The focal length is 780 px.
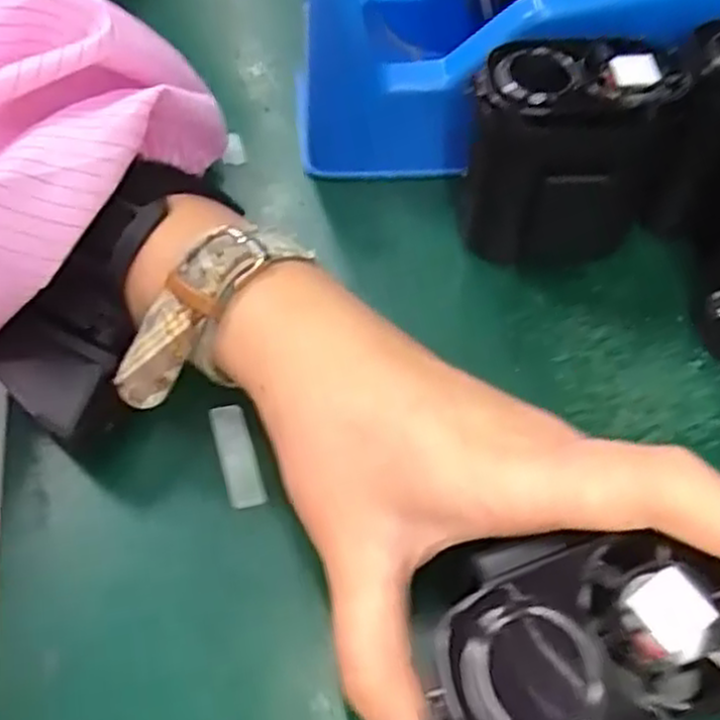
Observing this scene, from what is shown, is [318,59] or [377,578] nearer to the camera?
[377,578]

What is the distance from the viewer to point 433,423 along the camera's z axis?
195 mm

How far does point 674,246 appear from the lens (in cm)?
30.6

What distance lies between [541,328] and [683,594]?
0.141 metres

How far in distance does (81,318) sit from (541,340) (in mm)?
164

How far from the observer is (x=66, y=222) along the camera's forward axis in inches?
8.71

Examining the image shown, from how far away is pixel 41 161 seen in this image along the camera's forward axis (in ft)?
0.710

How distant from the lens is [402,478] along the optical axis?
0.194m

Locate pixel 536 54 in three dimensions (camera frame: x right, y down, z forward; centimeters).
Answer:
(5.8, -10.0, 24.4)

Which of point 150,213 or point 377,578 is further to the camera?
point 150,213

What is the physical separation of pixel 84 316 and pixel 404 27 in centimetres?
18.3

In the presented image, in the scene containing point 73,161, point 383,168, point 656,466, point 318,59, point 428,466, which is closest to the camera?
point 656,466

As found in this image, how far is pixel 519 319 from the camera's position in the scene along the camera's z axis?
297 mm

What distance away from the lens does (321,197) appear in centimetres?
32.4

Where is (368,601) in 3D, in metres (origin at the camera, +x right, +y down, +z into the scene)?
(0.002, 0.057, 0.195)

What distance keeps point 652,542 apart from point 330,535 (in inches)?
3.01

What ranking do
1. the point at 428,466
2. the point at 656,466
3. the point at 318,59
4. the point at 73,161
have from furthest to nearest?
the point at 318,59
the point at 73,161
the point at 428,466
the point at 656,466

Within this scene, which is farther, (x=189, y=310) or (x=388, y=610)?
(x=189, y=310)

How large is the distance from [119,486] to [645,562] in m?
0.167

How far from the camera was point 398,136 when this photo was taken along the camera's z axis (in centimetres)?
30.9

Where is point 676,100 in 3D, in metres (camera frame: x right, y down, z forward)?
(0.101, -0.083, 0.239)

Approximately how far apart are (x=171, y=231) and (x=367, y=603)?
0.399 ft

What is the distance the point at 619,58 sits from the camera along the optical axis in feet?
0.799
